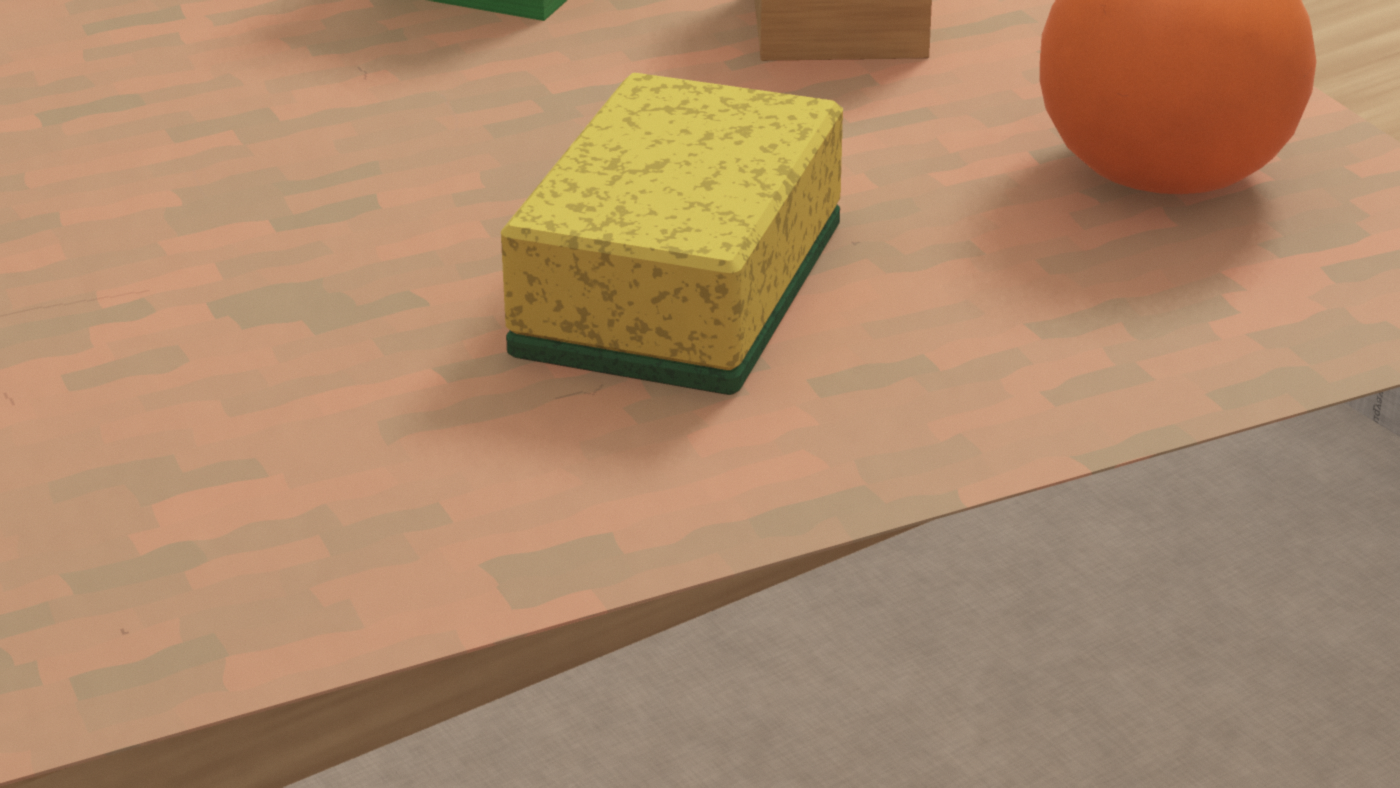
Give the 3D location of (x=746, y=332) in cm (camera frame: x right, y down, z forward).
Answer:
(1.0, -1.4, 59.1)

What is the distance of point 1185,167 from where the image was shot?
2.123 feet

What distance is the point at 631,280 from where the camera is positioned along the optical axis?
58.5cm

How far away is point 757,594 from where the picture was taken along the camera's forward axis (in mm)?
1908

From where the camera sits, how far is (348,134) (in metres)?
0.705

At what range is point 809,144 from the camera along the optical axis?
2.048 feet

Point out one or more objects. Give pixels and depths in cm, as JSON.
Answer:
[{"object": "sponge", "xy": [674, 232], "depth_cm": 58.8}]

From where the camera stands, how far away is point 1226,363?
0.605m

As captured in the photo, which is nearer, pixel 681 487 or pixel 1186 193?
pixel 681 487

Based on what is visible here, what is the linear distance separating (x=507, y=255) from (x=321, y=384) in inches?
2.06

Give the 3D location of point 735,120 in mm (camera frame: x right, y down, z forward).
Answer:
(9, -66, 635)

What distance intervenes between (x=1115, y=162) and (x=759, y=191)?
0.103 meters

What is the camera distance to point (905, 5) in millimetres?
735

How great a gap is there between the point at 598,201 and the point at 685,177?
2.3cm

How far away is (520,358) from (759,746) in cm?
118.6

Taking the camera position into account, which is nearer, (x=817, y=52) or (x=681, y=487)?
(x=681, y=487)

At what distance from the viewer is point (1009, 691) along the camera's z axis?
1813 mm
